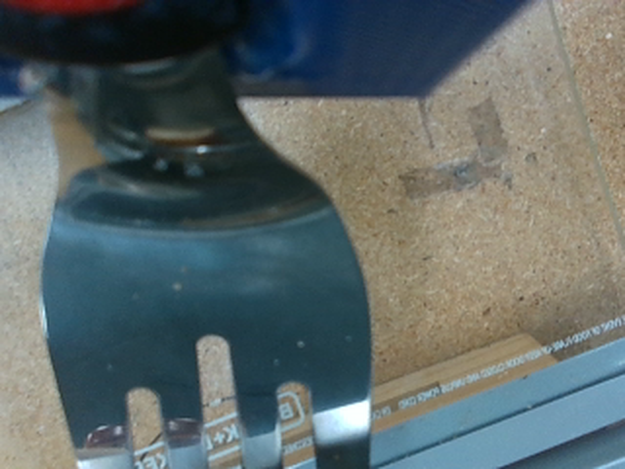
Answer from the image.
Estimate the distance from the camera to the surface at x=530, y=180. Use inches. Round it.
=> roughly 9in
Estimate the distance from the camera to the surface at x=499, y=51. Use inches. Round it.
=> roughly 9in
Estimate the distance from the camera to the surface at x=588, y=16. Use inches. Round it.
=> roughly 9in
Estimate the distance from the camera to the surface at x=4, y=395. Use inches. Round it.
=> roughly 10in
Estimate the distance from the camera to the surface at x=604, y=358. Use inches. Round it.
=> roughly 7in
